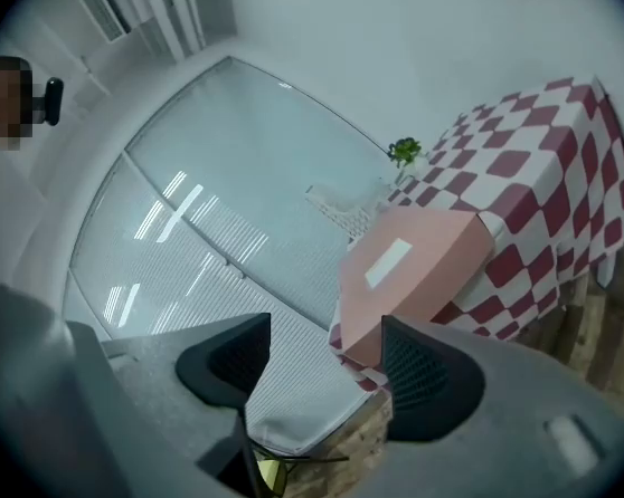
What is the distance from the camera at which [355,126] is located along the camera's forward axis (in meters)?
0.898

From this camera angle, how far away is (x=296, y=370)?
877mm

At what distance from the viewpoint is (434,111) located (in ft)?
1.696

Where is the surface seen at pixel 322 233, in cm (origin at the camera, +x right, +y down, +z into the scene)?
(5.6, -8.1, 89.9)

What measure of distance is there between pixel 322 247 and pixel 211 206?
25.43 inches

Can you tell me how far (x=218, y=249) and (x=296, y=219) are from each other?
0.447 meters

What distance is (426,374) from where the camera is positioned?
2.51 inches

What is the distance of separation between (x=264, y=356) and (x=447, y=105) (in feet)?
3.241

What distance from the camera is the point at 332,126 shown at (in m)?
0.891

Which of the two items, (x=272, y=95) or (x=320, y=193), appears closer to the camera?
(x=320, y=193)

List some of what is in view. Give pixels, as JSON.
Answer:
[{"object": "folder", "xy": [417, 265]}]

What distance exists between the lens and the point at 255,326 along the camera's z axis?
76 mm

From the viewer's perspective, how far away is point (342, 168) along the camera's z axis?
0.901 metres

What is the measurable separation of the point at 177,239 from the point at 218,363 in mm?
1035

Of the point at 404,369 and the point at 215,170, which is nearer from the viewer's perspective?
the point at 404,369

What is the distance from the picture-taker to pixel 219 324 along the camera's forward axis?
0.069m

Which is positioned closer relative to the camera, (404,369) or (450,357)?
(450,357)

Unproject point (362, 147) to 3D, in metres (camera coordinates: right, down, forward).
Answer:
(0.310, -0.626, 0.907)
